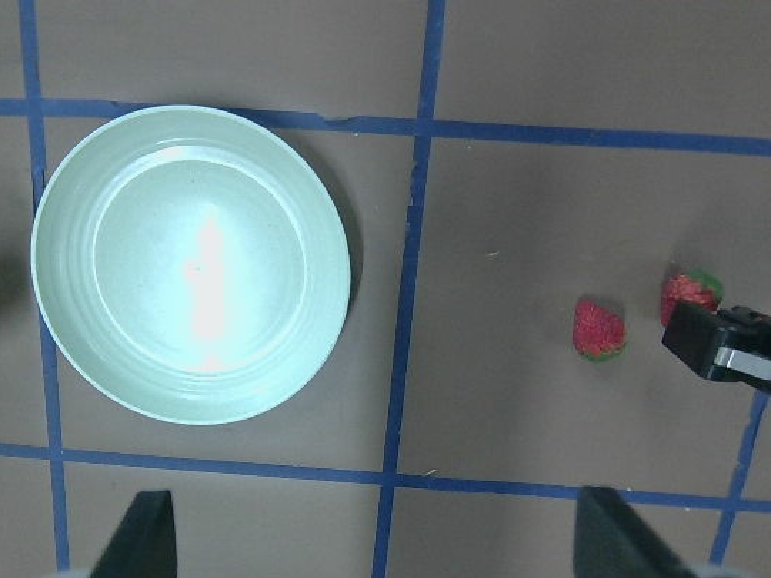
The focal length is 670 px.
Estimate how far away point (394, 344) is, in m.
0.441
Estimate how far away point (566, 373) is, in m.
0.441
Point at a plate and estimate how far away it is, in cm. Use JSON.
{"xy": [192, 250], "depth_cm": 42.2}
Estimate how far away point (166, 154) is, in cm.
40.2
